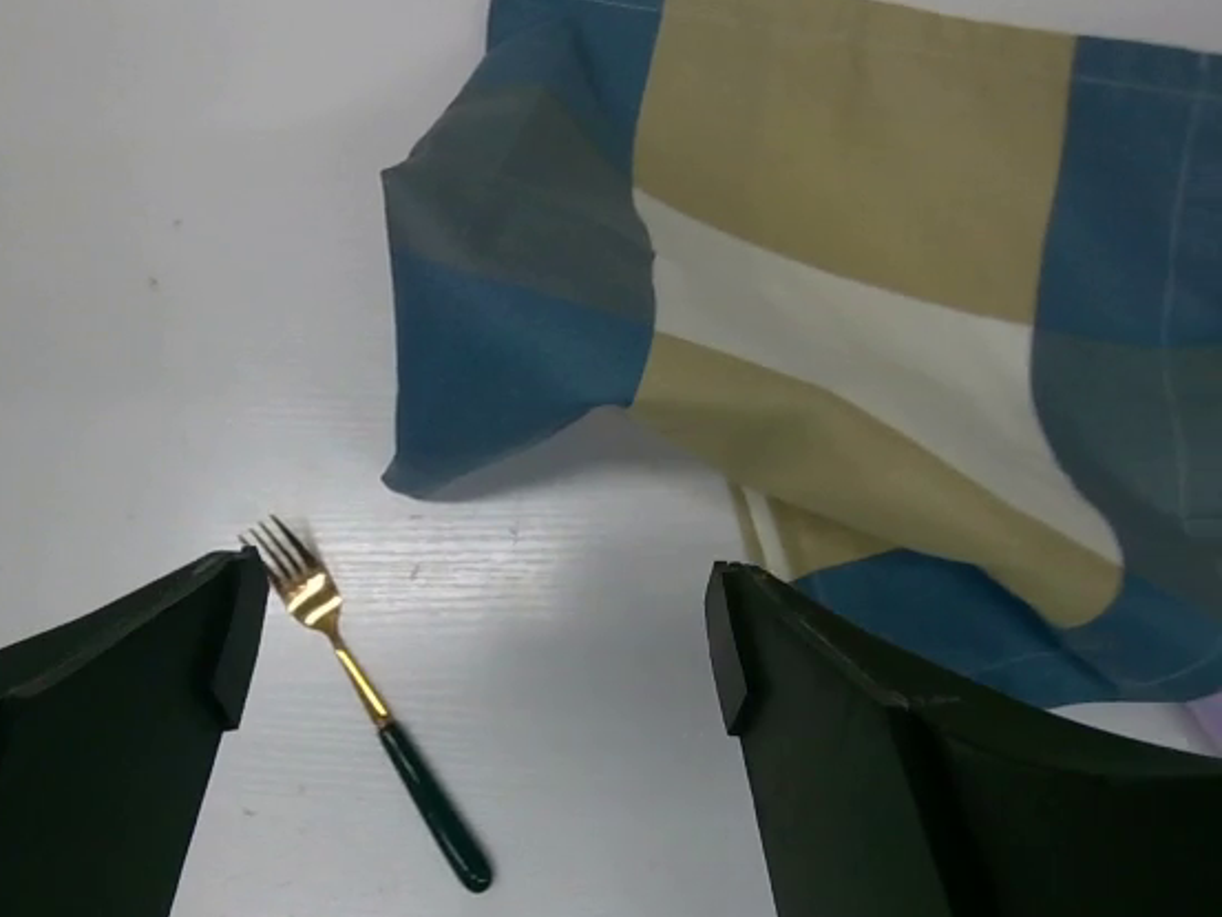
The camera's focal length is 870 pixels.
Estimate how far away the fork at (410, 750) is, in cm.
39.4
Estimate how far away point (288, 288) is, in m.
0.422
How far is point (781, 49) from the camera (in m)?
0.415
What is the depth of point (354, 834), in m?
0.391
